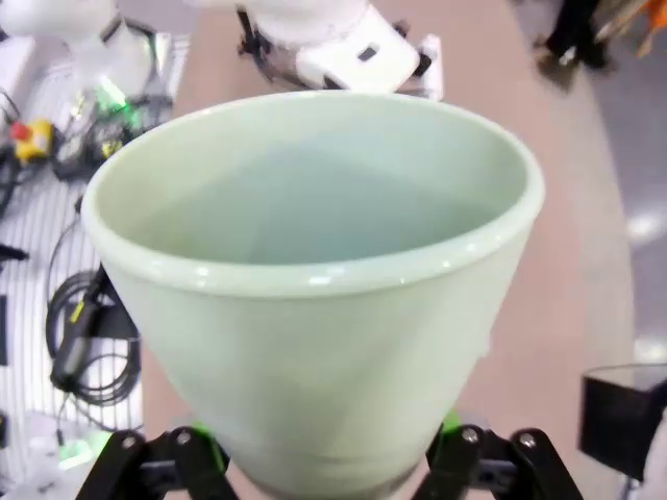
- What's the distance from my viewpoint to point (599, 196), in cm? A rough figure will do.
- ~144 cm
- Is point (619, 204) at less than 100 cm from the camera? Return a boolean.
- false
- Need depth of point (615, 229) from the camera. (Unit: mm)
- ~1414 mm
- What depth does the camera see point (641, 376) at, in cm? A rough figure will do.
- ~113 cm
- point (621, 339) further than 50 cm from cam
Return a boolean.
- true
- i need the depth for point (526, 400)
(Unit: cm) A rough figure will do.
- ~43 cm
